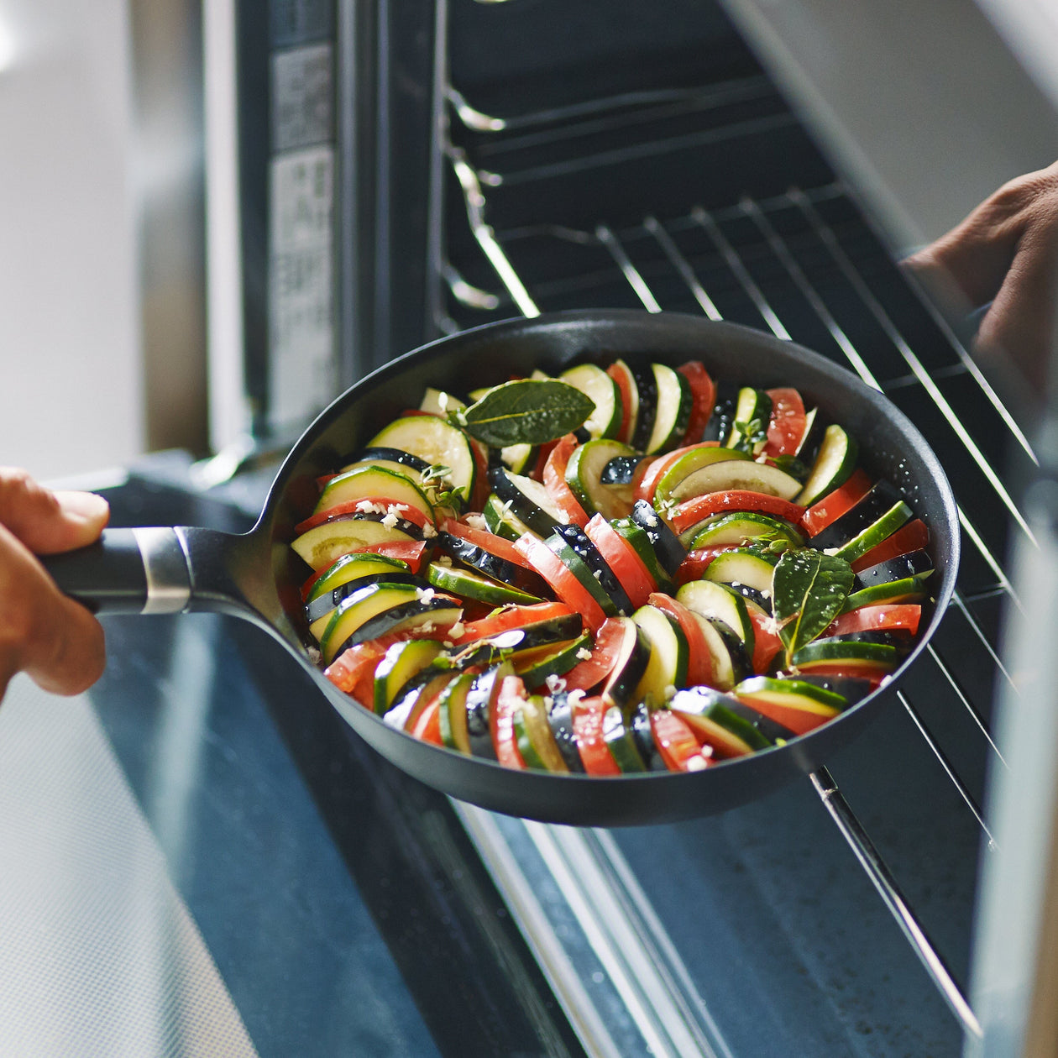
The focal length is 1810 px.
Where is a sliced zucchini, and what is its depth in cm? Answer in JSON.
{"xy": [349, 537], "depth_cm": 65.9}
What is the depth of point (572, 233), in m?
0.918
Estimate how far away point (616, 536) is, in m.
0.636
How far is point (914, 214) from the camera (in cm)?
52.1
